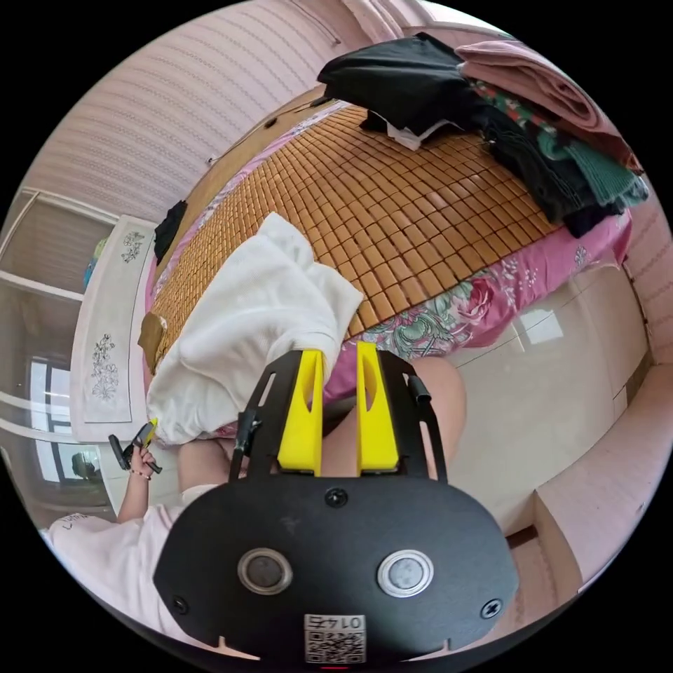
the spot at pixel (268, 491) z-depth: 4.4 centimetres
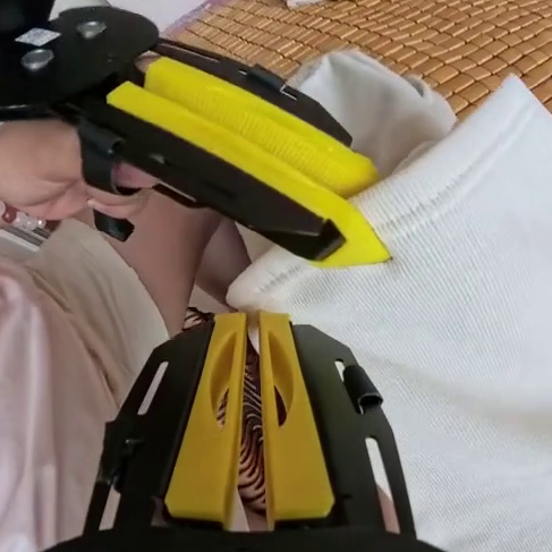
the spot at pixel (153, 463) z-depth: 6.0 centimetres
